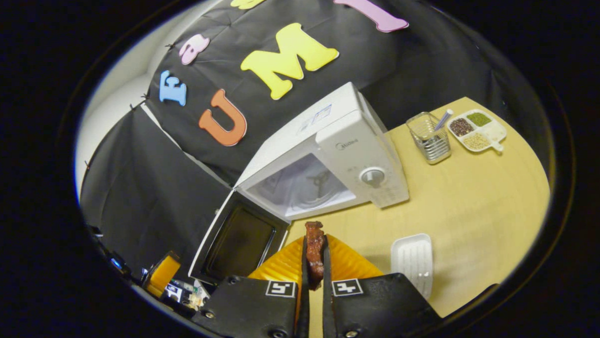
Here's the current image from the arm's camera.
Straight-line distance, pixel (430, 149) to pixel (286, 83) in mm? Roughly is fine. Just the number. 603
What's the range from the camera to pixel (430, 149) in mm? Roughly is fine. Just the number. 293
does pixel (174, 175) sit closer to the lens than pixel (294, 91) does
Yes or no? No.
